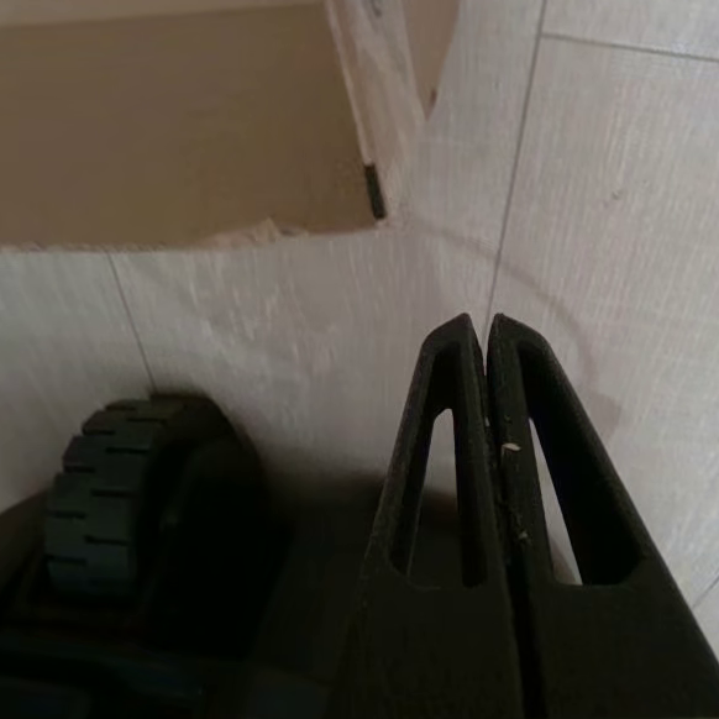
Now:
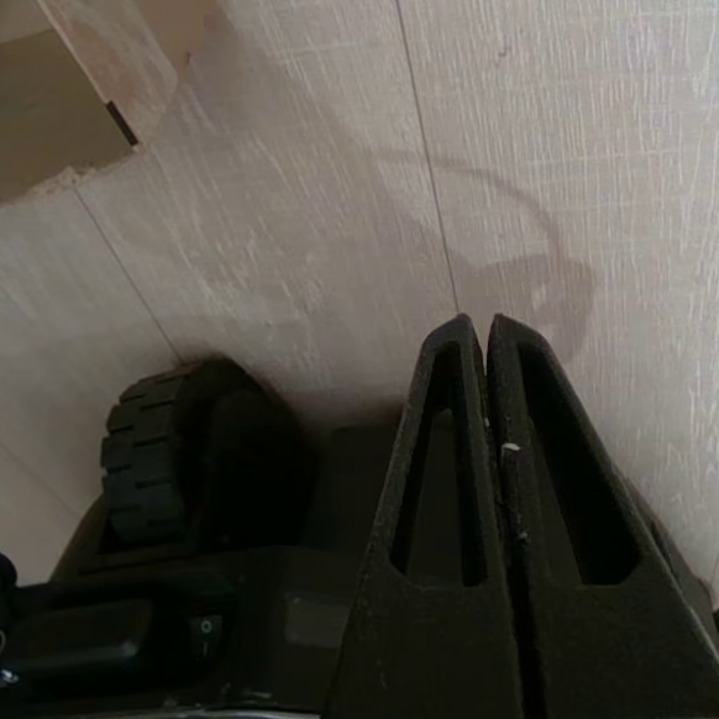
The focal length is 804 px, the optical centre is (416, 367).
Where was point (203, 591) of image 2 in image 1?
[150, 690]
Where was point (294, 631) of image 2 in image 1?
out of view
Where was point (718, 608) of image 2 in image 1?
hidden
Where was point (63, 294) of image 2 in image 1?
[42, 294]
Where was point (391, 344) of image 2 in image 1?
[389, 423]
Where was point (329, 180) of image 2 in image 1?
[381, 263]
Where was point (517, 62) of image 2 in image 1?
[626, 208]
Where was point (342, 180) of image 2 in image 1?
[396, 267]
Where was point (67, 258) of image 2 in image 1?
[57, 261]
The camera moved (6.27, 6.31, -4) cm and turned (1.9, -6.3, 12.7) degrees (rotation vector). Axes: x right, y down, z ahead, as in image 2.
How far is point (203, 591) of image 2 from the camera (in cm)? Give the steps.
In image 1: (150, 690)
Lens distortion: small
Without the rotation = (150, 690) rotated by (-1.9, 6.3, -12.7) degrees = (320, 753)
Shift in y = 753 - 591 = 162 px
Pixels from centre = 753 - 367 = 386 px
Depth = (focal length * move down - pixels from centre * move ahead) / shift = (804 * 6.31 - 386 * (-4)) / 162 = (5073.24 - (-1544)) / 162 = 6617.24 / 162 = 40.8 cm
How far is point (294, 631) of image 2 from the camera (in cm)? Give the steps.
In image 1: out of view, so can't triangulate
Estimated depth ~ 37.0 cm
